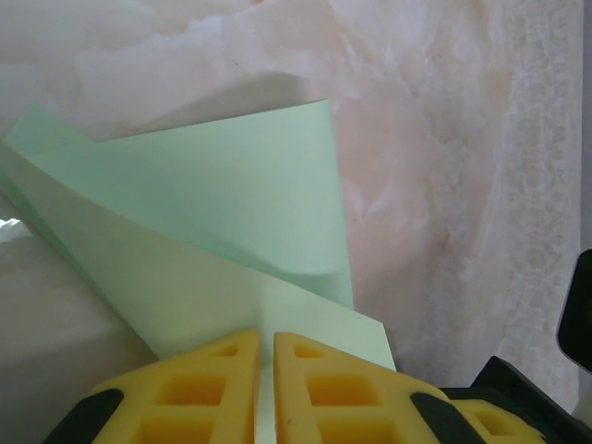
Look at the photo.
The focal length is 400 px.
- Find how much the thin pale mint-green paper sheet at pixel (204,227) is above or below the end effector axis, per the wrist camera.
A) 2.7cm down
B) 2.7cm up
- B)
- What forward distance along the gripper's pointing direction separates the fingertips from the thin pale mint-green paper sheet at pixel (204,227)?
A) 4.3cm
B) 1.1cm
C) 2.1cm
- B)
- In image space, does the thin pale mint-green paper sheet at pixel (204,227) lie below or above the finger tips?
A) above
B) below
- A)
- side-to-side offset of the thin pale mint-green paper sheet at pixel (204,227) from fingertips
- 1.5cm left
